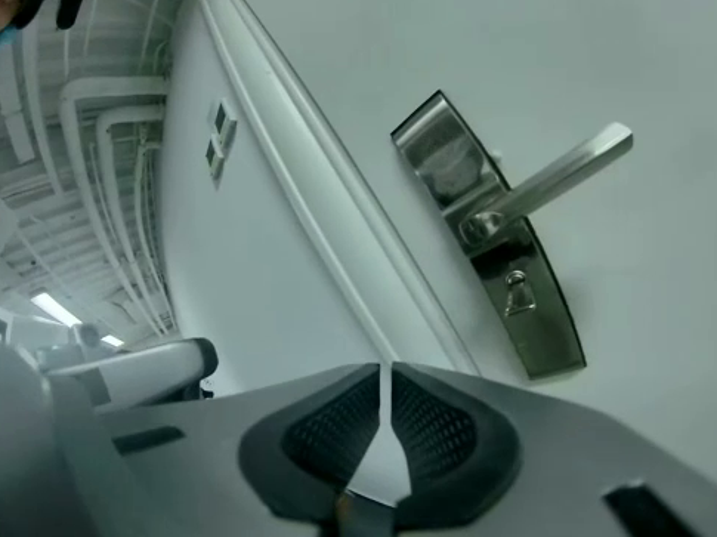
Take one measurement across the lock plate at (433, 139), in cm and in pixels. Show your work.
True span ≈ 6.5 cm
Edge pixels: (465, 255), (527, 219)
Apparent span = √((527 − 465)² + (255 − 219)²) = 72 px
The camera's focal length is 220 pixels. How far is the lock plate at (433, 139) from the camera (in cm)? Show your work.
Depth = focal length × true span ÷ apparent span = 220 × 6.5 ÷ 72 = 19.9 cm
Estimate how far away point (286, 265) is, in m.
0.41
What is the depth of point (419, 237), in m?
0.25
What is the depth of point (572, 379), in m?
0.19
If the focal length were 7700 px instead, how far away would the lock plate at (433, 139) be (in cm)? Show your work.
Depth = focal length × true span ÷ apparent span = 7700 × 6.5 ÷ 72 = 695.1 cm
